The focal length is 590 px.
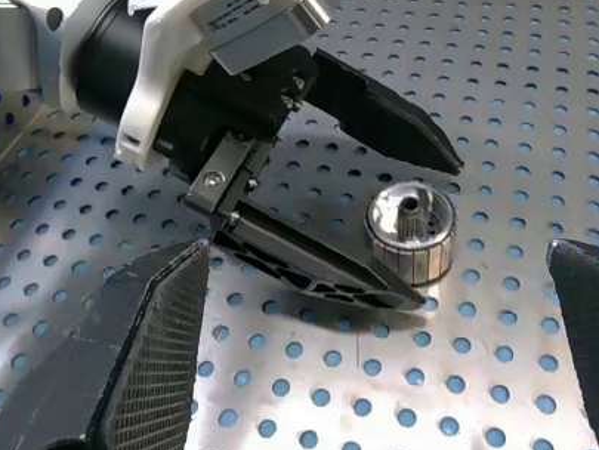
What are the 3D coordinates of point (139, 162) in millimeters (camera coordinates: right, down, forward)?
(-52, -20, 190)

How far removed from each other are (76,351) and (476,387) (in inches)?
6.69

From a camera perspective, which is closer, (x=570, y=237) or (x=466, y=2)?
(x=570, y=237)

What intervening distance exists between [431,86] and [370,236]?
114 mm

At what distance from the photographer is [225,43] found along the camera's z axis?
16.1 cm

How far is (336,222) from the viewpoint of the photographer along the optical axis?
0.263m

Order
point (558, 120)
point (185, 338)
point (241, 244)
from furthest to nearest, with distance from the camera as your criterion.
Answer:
point (558, 120) > point (241, 244) > point (185, 338)

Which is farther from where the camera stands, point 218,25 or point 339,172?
point 339,172

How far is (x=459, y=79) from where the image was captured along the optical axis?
0.303 metres

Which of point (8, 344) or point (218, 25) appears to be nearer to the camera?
point (218, 25)

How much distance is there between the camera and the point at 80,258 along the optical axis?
26.3 centimetres

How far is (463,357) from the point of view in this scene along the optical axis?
0.213 m

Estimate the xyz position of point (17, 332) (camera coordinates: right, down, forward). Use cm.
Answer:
(-11.6, 4.4, 24.3)

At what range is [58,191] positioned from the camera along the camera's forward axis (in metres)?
0.290

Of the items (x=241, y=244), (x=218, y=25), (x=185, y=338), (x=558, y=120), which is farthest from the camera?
(x=558, y=120)

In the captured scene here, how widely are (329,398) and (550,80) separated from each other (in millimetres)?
199

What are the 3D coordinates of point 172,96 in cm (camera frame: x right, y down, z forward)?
(-4.1, -4.1, 18.6)

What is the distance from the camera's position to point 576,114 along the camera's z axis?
0.277m

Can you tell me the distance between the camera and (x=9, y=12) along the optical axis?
0.590 feet

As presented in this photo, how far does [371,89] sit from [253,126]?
0.062 meters

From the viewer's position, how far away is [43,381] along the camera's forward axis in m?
0.064

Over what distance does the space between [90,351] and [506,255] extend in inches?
7.82

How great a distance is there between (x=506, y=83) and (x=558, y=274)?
222 mm
